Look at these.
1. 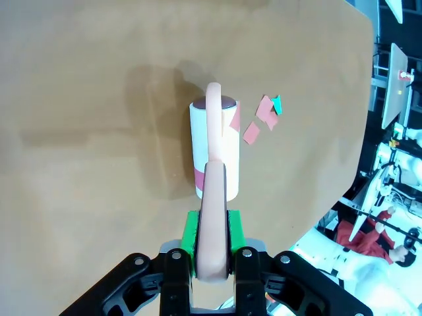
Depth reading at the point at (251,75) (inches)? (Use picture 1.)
Approximately 10.7 inches
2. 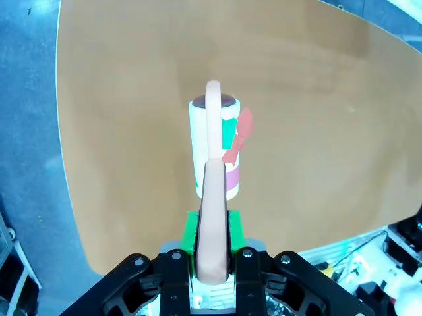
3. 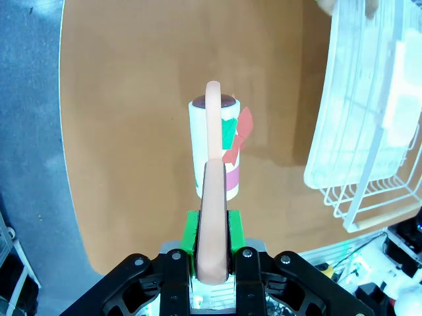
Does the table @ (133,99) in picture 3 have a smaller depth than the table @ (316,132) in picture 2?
Yes
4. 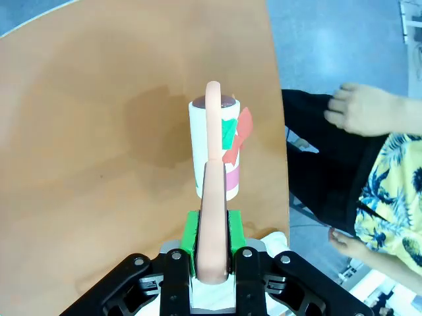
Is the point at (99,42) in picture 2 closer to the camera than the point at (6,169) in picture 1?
No
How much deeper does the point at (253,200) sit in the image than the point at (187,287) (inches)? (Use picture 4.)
Approximately 11.1 inches
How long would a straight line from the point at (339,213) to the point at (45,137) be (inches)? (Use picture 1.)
Approximately 95.0 inches
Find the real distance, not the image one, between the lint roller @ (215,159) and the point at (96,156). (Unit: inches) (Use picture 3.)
Approximately 11.1 inches
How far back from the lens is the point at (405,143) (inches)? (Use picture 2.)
Approximately 21.8 inches
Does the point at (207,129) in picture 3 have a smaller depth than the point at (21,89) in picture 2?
Yes
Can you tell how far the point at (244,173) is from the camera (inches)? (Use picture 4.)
Approximately 13.3 inches
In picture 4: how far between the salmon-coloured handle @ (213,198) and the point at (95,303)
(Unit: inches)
Approximately 3.6 inches
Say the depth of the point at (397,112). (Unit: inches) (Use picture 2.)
Approximately 19.8 inches
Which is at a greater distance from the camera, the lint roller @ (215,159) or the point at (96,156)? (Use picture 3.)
The point at (96,156)
